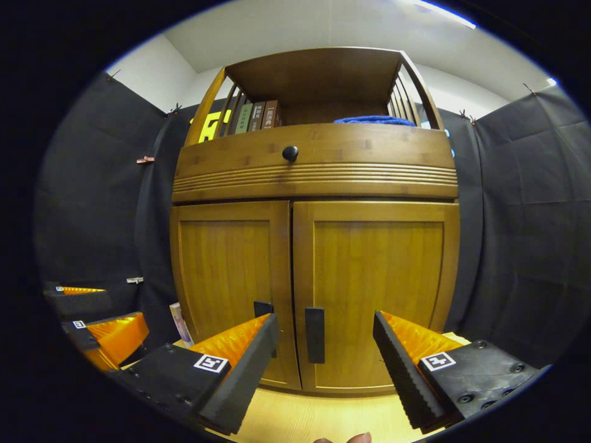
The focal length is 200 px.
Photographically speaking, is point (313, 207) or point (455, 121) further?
point (455, 121)

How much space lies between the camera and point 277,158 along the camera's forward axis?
1.087ft

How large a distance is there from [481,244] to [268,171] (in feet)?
3.807

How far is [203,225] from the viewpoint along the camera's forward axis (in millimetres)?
355

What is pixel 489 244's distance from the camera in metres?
0.681

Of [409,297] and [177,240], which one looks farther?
[177,240]

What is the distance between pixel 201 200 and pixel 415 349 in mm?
406

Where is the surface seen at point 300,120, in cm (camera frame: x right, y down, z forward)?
(0.5, -49.7, 75.9)

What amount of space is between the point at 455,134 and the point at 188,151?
54.23 inches

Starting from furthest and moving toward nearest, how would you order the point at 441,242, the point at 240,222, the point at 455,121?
the point at 455,121
the point at 240,222
the point at 441,242

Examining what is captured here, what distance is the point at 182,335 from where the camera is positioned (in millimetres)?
481

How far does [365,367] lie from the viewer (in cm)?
27.2

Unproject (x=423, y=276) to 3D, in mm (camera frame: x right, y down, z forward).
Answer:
(202, 101, 255)

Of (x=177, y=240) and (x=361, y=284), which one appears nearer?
(x=361, y=284)

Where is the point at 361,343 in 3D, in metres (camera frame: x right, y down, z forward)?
(0.109, 0.251, 0.277)

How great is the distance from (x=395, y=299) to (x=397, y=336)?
0.214 m

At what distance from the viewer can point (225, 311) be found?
0.338 m

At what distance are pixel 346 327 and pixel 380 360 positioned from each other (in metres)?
0.126

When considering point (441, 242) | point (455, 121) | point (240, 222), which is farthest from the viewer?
point (455, 121)

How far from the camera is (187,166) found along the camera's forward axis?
38.1 centimetres

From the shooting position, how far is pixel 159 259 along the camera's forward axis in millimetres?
837

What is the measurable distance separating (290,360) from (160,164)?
1.142 meters

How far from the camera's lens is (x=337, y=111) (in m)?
0.731
